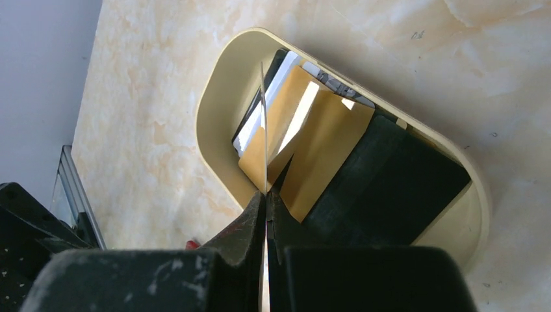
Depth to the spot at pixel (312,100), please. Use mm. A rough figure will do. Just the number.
170
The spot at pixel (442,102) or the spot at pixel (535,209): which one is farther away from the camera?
spot at pixel (442,102)
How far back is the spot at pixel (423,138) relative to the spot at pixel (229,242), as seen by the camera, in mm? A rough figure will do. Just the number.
60
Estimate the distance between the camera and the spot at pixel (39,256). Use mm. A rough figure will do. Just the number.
261
